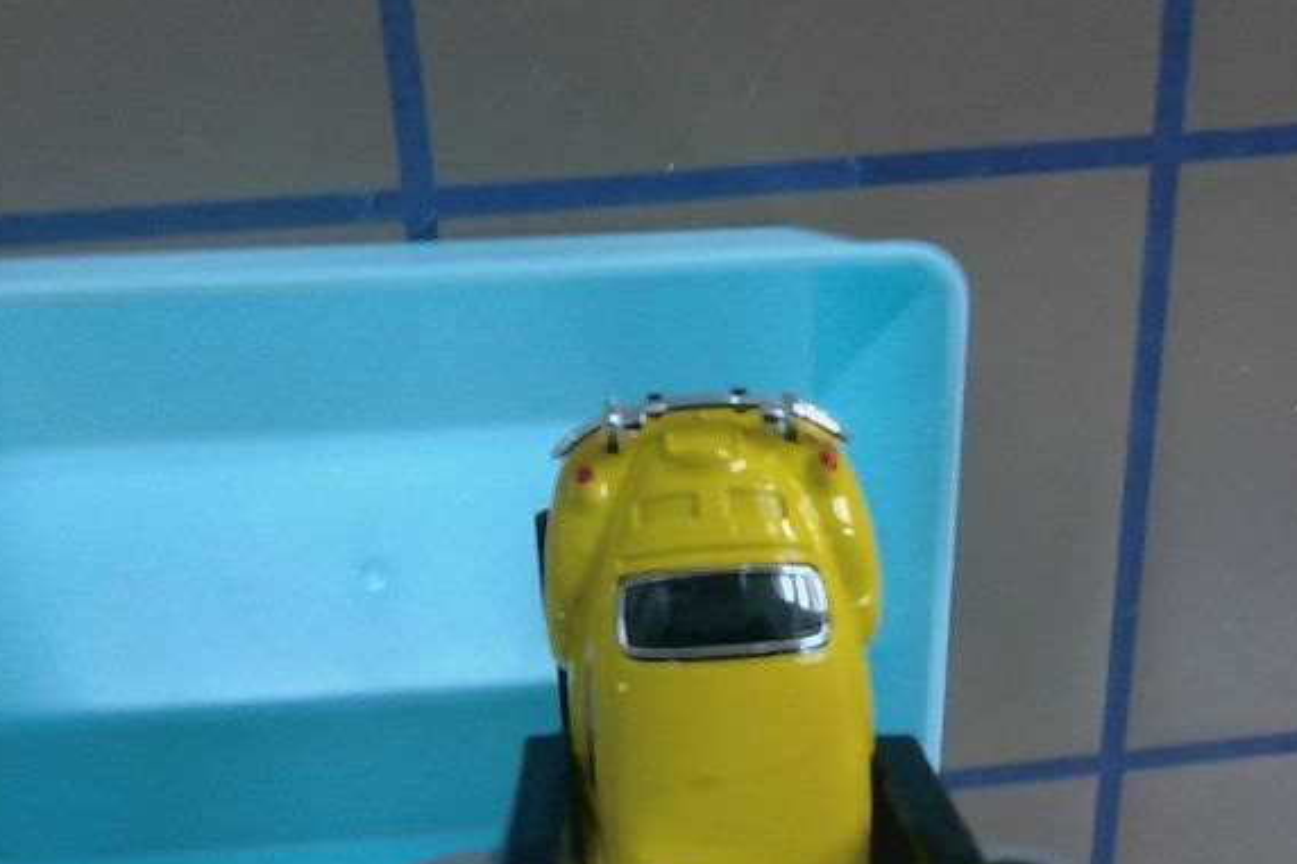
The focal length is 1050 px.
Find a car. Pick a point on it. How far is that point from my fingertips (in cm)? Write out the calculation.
Where the fingertips would meet: pixel (719, 797), depth: about 16.0 cm
Car: pixel (710, 554), depth: about 13.6 cm
Forward = object depth - fingertip depth = 13.6 - 16.0 = -2.4 cm
Right of the fingertips: about -0.3 cm
Down from the fingertips: about -4.0 cm
Total distance = sqrt(forward^2 + right^2 + down^2) = sqrt((-2.4)^2 + (-0.3)^2 + (-4.0)^2) = 4.7 cm
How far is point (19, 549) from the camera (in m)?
0.342
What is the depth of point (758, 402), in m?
0.154
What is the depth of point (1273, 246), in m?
0.351
